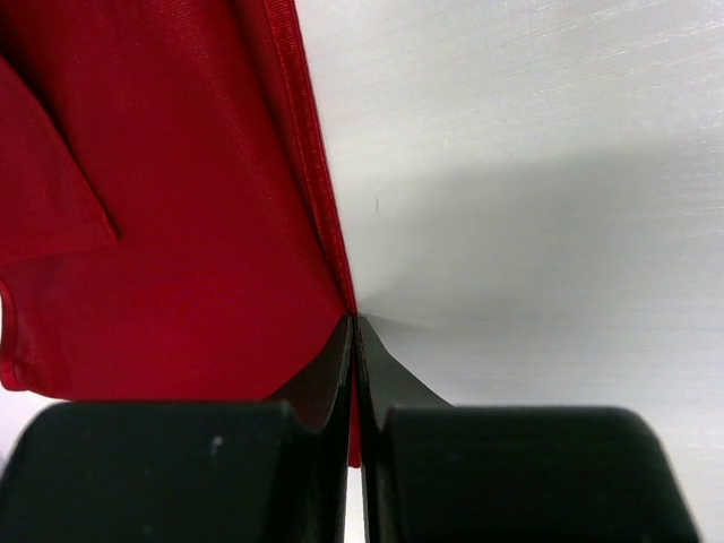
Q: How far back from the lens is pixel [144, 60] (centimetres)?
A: about 13.5 centimetres
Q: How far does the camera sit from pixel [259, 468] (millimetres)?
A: about 31 millimetres
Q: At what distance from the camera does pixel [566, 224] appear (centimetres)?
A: about 10.5 centimetres
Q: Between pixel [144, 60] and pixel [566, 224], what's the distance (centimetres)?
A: about 13.1 centimetres
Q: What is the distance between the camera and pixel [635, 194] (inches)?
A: about 3.8 inches
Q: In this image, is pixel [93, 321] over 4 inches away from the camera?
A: yes
